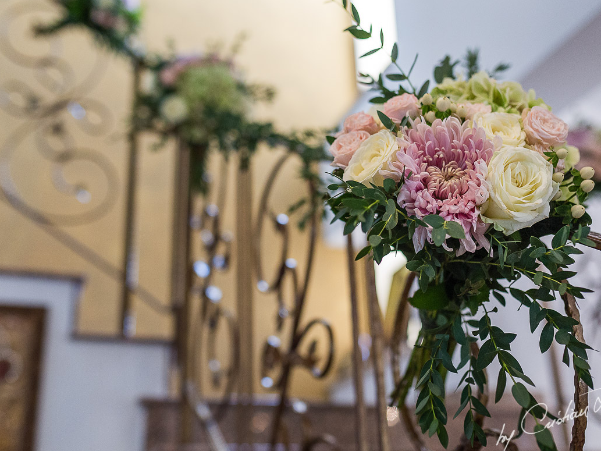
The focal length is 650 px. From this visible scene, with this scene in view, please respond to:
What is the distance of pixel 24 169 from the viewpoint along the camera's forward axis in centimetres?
331

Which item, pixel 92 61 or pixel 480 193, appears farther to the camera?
pixel 92 61

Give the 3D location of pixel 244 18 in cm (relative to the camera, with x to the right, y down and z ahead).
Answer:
(-37, -137, 434)

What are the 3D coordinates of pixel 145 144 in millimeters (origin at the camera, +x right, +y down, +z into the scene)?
(-885, -464, 3732)

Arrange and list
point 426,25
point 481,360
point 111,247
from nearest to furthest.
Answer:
point 481,360 < point 426,25 < point 111,247

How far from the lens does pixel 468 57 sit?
1.06 meters

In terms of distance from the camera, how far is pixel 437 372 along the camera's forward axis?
30.4 inches

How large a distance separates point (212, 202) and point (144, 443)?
5.34 feet

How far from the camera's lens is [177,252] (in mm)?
2413

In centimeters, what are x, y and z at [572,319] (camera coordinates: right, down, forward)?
(31, 11, 72)

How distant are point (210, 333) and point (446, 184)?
61.6 inches

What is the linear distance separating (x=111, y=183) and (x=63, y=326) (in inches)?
50.8

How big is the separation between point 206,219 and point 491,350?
182cm

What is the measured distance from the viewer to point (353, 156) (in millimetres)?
822

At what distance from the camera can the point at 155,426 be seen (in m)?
2.26

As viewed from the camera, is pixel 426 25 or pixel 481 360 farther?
pixel 426 25

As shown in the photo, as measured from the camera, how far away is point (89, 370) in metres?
2.33

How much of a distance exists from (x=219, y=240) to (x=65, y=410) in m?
0.80

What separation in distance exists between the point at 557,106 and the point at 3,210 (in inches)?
100

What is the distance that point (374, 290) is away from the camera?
1388mm

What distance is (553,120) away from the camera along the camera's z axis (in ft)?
2.71

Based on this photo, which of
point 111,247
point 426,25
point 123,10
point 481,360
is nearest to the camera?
point 481,360

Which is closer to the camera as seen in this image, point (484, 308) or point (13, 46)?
point (484, 308)
